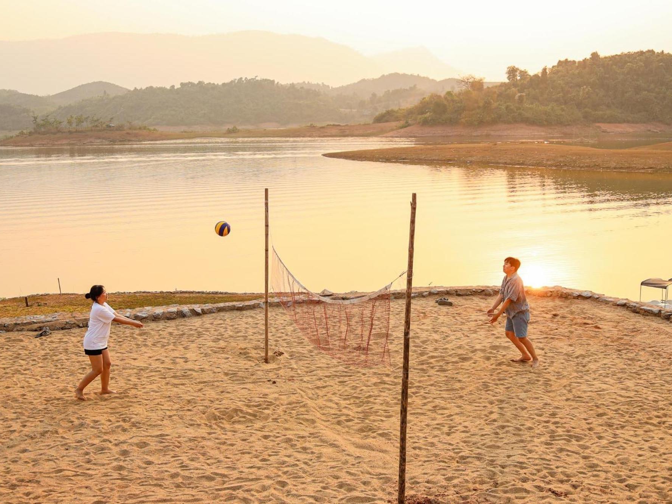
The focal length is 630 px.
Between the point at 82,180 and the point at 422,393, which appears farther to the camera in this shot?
the point at 82,180

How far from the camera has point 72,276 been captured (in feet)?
59.1

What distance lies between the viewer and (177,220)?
1059 inches

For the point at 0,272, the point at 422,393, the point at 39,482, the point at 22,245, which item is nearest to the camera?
the point at 39,482

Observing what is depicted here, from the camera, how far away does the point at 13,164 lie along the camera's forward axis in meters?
61.3

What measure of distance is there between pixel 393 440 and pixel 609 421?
2.54m

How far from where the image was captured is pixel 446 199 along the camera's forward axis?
31.9 meters

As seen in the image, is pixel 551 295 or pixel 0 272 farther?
pixel 0 272

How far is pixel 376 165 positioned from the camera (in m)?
52.8

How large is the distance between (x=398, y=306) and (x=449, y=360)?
346 centimetres

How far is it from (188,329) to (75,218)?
19671 millimetres

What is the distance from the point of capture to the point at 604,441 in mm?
6819

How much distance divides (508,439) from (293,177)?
38.4 meters

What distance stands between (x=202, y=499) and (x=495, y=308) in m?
5.25

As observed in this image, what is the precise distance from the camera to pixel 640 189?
3403 cm

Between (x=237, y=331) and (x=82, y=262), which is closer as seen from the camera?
(x=237, y=331)

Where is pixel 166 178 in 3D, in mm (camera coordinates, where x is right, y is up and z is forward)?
(-12154, 5250, 44716)

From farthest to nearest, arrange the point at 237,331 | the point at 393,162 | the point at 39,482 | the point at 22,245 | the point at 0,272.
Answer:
the point at 393,162 > the point at 22,245 > the point at 0,272 > the point at 237,331 > the point at 39,482

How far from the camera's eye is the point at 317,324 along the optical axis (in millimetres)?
11479

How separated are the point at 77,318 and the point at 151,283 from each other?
586cm

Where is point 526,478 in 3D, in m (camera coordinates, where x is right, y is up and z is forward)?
(1.81, -2.15, 6.02)

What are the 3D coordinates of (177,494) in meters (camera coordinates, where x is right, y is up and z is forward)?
(-1.43, -2.19, 5.64)

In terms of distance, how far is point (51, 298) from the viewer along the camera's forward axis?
46.1ft
